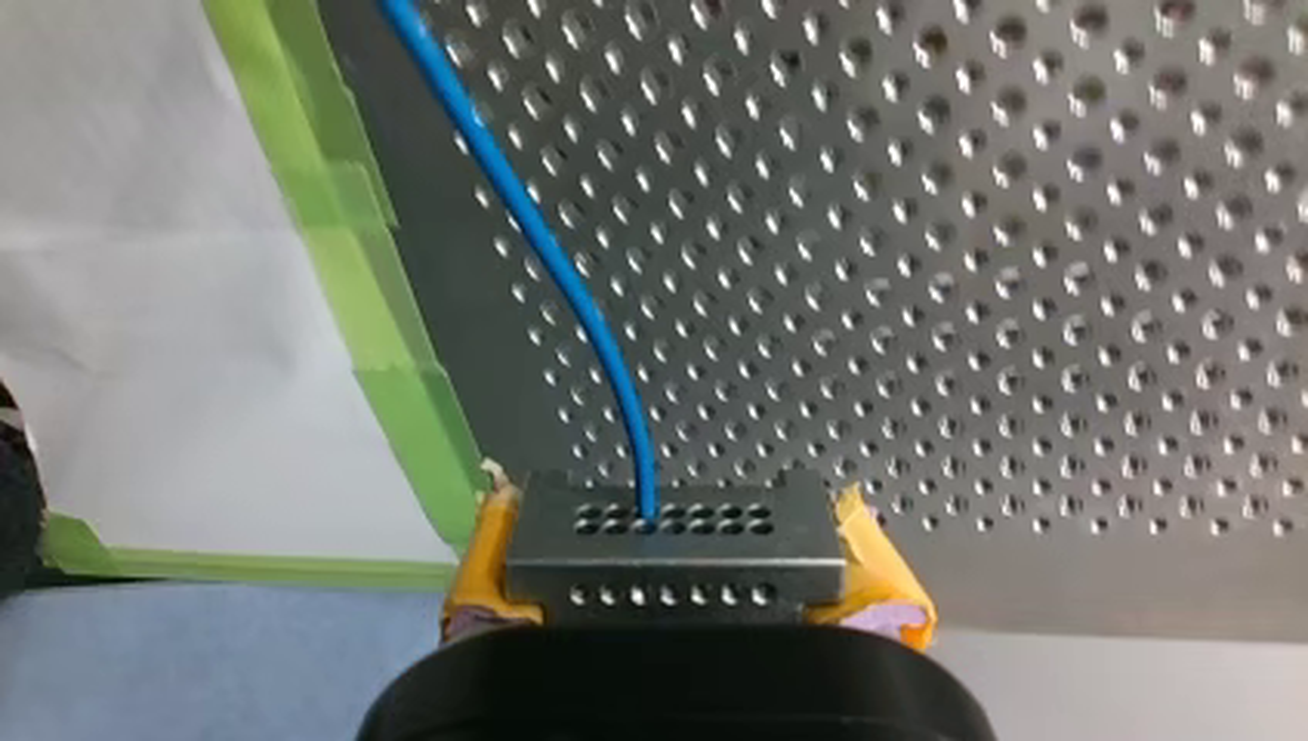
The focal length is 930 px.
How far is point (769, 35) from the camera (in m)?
0.27
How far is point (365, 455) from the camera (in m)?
0.43
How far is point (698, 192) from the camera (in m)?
0.30
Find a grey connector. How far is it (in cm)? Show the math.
Location: (680, 535)
Edges: (507, 546), (840, 546)
Apparent size = 840 − 507 = 333 px
True size ≈ 4.4 cm
Distance = focal length × true size / apparent size = 930 × 4.4 / 333 = 12.3 cm
